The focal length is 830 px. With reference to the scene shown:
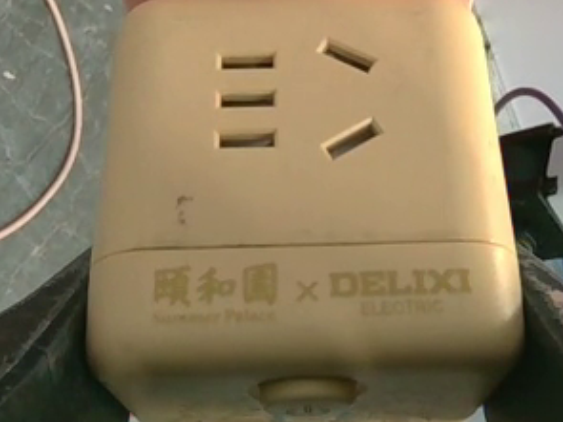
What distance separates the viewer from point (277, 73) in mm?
115

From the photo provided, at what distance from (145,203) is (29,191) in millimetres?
278

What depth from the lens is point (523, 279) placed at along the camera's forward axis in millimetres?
113

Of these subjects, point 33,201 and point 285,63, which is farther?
point 33,201

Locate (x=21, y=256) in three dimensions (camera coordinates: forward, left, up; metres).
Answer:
(0.364, 0.112, -0.019)

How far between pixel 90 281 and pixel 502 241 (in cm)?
5.3

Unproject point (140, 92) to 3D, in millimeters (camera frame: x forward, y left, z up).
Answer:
(115, 20, 17)

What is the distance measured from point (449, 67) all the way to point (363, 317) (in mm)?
38

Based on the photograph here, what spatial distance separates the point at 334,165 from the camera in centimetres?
10.9

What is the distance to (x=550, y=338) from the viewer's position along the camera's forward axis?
0.10 meters

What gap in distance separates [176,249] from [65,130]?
0.30 metres

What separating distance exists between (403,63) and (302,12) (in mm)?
17

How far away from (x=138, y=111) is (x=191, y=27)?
0.61 inches

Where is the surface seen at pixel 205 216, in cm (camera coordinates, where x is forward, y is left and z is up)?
(10.6, 1.0, -0.1)

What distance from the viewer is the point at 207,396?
0.357 feet

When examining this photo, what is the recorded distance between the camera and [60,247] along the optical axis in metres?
0.38

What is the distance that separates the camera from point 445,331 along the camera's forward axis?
100mm

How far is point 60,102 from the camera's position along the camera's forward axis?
38.4 cm

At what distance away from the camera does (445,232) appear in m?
0.10
